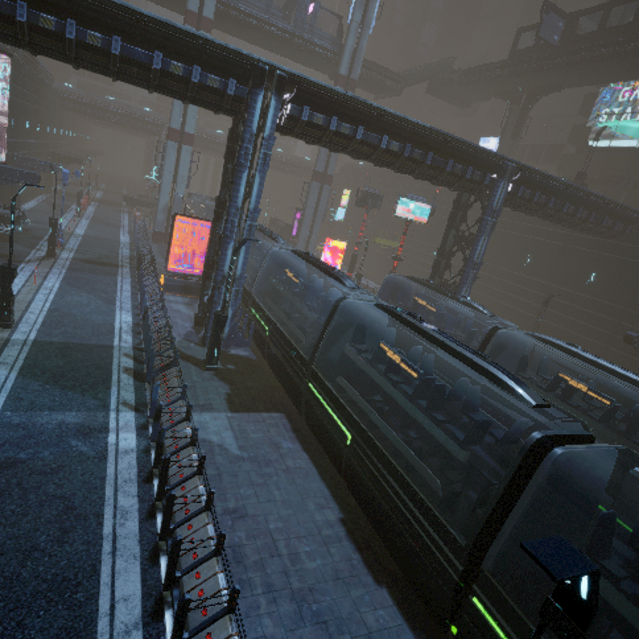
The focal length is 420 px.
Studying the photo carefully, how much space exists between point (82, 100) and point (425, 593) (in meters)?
65.3

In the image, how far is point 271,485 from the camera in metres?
11.8

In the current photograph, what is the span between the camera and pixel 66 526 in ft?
29.5

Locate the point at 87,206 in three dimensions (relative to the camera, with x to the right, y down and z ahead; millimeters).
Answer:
(-27211, -13283, 49369)

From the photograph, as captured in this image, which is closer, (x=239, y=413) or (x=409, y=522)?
(x=409, y=522)

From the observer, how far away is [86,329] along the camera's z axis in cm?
1823

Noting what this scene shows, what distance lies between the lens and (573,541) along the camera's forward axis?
8755 millimetres

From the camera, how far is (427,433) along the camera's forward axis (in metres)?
13.2

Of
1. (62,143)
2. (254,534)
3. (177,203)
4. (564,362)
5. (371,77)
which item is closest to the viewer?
(254,534)

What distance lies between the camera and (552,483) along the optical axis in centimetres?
758

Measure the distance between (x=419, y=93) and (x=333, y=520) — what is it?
8107 cm

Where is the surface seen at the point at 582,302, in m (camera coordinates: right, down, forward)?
(19.40, -1.24, 31.20)

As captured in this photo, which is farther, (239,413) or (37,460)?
(239,413)

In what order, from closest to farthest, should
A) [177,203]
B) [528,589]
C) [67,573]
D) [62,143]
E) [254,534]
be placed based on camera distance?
[67,573] → [528,589] → [254,534] → [177,203] → [62,143]

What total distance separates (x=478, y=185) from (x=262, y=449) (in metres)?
17.9

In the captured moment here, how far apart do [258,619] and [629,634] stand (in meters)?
6.95

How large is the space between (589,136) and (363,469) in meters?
46.6

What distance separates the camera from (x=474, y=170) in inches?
864

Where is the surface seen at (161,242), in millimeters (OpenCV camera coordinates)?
(-14657, -7196, 39083)

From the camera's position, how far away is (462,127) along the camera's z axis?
65.7 metres

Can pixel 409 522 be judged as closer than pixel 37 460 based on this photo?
Yes

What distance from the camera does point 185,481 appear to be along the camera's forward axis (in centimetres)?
1031

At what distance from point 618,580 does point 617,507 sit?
6980 mm
